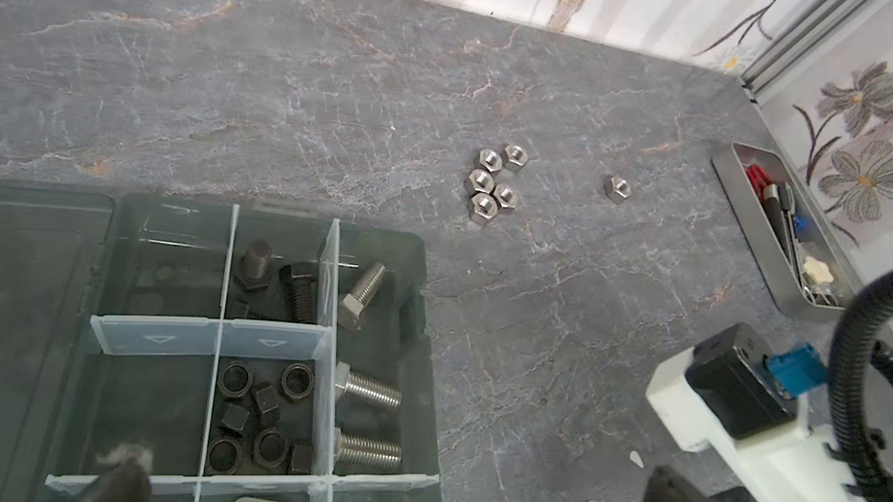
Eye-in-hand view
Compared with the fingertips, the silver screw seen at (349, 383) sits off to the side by 25 millimetres to the left.
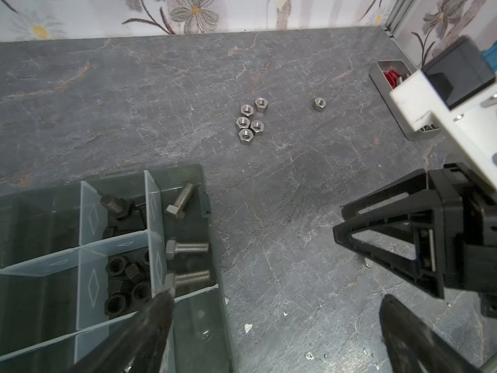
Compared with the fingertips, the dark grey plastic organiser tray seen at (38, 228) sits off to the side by 280 millimetres to the left.
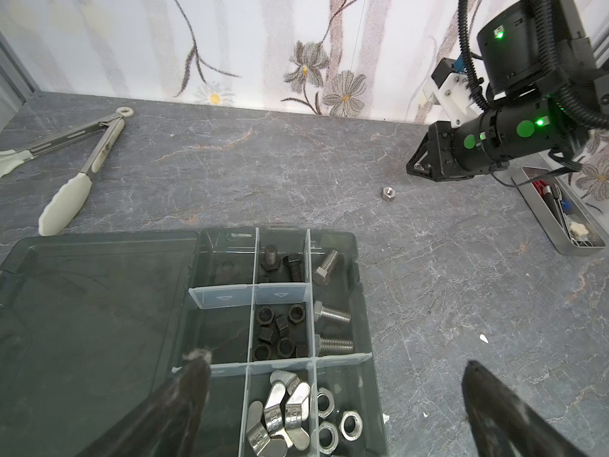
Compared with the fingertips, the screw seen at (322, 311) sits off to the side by 12 millimetres to the left.
